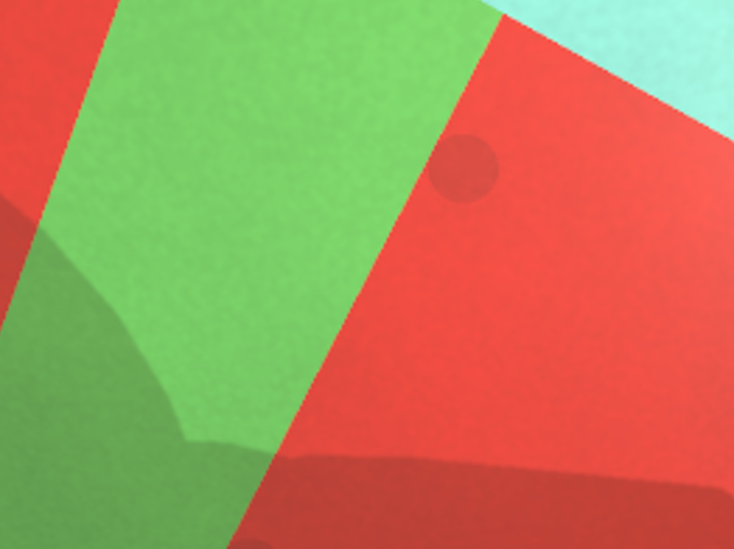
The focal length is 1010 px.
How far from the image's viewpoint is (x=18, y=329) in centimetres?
7.5

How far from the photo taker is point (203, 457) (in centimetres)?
7.7

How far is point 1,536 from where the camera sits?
8.1 centimetres

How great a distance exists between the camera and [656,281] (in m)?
0.067
